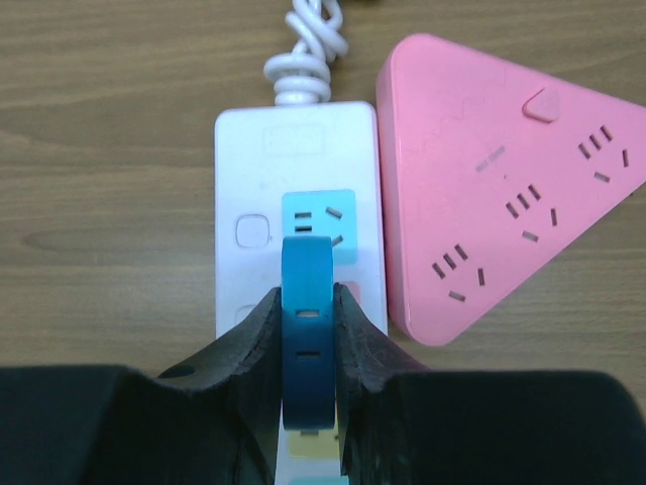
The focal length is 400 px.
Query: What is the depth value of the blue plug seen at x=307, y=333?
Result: 12.5 cm
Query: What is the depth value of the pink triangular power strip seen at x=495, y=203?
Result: 17.3 cm
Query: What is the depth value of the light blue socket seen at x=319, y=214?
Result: 18.0 cm
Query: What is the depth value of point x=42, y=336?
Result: 21.4 cm
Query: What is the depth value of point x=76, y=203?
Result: 22.0 cm
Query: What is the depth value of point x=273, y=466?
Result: 9.8 cm
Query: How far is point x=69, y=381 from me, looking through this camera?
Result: 3.4 cm
